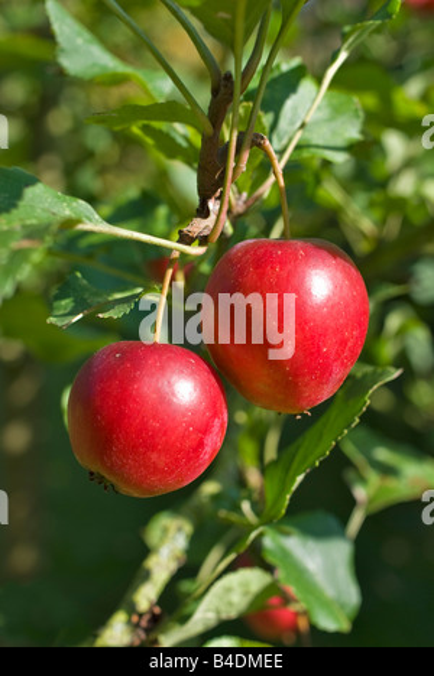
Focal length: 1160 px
What distance separates the ripe red apple at (308,330) from the green leaf at (321,436)? In cm, please.
5.2 centimeters
How far from the camera would you say the ripe red apple at (308,330) is? In cm, please.
29.2 centimeters
What's the camera's distance to the green leaf at (321,436)? In cm, please.
33.4 centimeters
I want to know how far the spot at pixel (298,305) is from the camera. In cm, please.
29.2 centimeters
From this vantage point, how far off is the spot at pixel (10,202)? In cm, please.
28.7 centimeters
Tell me how far into the scene the spot at pixel (339,574) sits, measured from the camera. In cm, please.
43.1 centimeters
Camera distance of the spot at pixel (93,396)? In cm, please.
29.6 centimeters
I'd like to know the distance between the spot at pixel (298,305) and the spot at pixel (10,202). In cm, please.
7.6 centimeters
